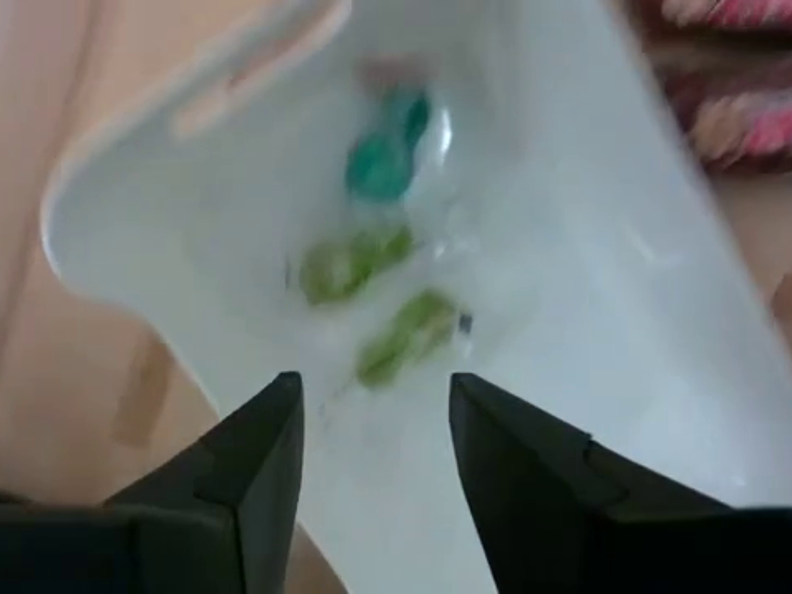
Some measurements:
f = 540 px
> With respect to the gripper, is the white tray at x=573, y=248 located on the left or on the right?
Right.
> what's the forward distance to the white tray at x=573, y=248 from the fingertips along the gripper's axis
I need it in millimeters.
98 millimeters.
